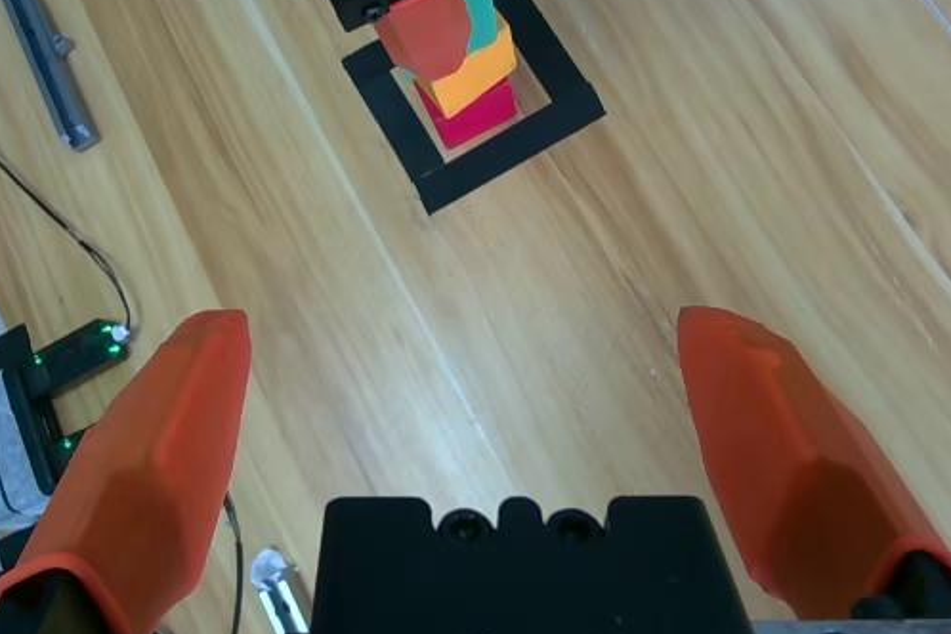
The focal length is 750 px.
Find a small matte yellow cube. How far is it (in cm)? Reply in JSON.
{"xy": [487, 65], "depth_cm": 32.0}
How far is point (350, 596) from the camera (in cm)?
7.3
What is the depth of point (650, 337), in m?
0.351
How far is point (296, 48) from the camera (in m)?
0.410
